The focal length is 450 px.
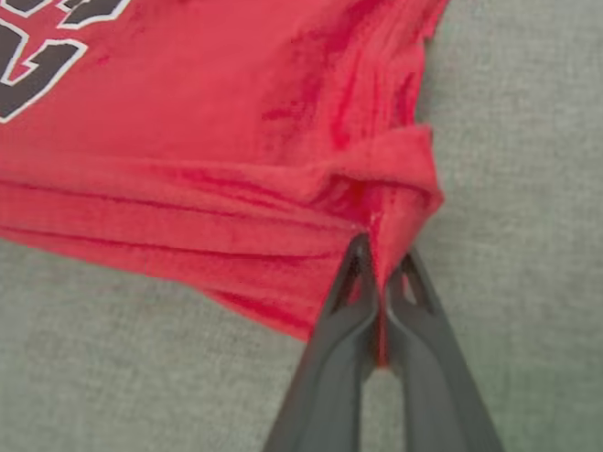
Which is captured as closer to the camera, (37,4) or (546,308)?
(546,308)

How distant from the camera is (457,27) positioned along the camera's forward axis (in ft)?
0.600

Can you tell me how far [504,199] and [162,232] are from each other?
0.370 feet

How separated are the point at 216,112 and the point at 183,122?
0.013 metres

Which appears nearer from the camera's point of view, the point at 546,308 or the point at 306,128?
the point at 546,308

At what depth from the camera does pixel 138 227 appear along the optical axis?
0.158 m

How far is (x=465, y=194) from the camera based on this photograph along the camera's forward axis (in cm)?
14.4

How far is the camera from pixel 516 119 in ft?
0.506

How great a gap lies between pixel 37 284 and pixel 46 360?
0.089 ft

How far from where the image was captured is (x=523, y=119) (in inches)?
6.05

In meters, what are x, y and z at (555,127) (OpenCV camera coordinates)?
(0.092, -0.036, 0.149)

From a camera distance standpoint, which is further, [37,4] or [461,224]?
[37,4]

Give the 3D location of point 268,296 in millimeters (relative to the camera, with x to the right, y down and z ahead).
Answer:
(-9, 21, 137)

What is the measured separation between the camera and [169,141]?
0.174m

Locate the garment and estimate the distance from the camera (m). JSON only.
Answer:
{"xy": [205, 80], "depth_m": 0.185}

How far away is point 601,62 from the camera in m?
0.159

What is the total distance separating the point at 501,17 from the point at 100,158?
0.171 m

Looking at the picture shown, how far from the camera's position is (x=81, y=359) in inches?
5.74
